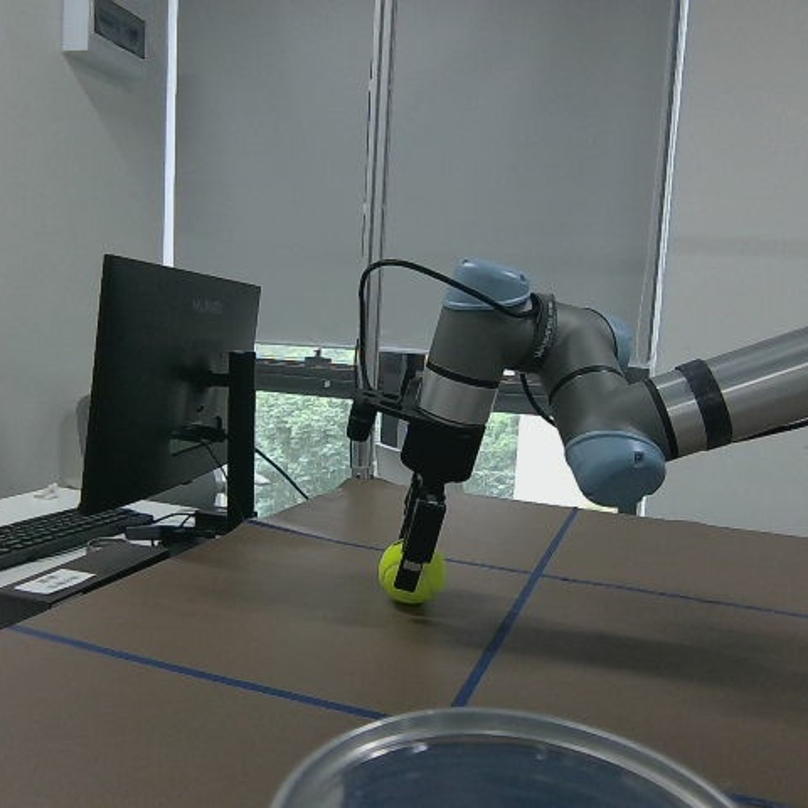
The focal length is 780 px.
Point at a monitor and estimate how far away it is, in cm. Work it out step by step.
Location: (172, 327)
Edges: (166, 490), (176, 268)
Span in pixels = √((176 - 166)² + (490 - 268)²) = 222 px
Real span ≈ 31.4 cm
Distance = focal length · real span / span in pixels = 780 · 31.4 / 222 = 110.3 cm
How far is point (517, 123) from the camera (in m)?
2.468
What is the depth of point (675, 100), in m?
2.313
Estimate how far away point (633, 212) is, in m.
2.398
